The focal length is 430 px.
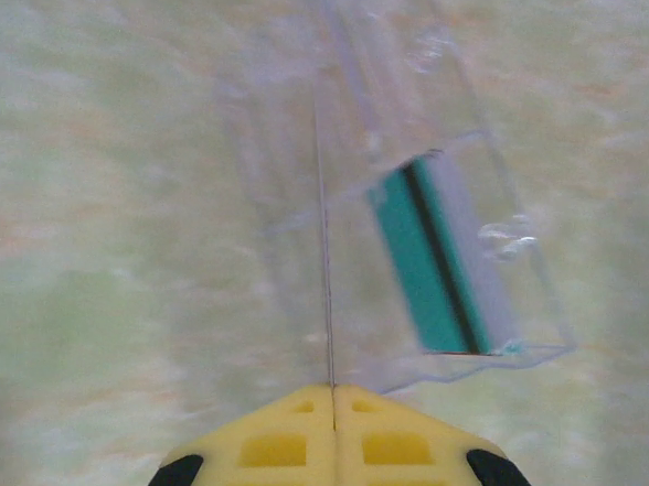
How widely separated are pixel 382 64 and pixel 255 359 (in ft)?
0.690

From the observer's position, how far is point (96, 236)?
245mm

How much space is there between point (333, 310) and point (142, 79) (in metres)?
0.185

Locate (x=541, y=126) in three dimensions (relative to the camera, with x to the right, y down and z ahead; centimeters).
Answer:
(15.6, -8.4, 30.4)

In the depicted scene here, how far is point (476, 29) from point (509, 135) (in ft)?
0.272

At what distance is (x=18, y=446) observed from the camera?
0.732 ft

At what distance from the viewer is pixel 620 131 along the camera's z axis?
31.5 centimetres

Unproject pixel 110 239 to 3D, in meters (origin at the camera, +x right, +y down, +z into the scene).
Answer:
(-0.123, -0.002, 0.246)

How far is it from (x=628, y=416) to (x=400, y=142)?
0.770 ft

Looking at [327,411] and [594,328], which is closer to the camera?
[327,411]

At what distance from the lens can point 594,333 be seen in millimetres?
285

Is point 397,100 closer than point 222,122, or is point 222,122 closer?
point 222,122

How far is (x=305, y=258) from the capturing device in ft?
0.860

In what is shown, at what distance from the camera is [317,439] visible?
2.71 inches

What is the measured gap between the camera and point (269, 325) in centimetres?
25.3

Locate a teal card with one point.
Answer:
[434, 259]

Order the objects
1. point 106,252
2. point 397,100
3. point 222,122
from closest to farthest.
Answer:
1. point 106,252
2. point 222,122
3. point 397,100

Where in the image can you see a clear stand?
[390, 72]

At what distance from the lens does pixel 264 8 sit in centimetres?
28.4
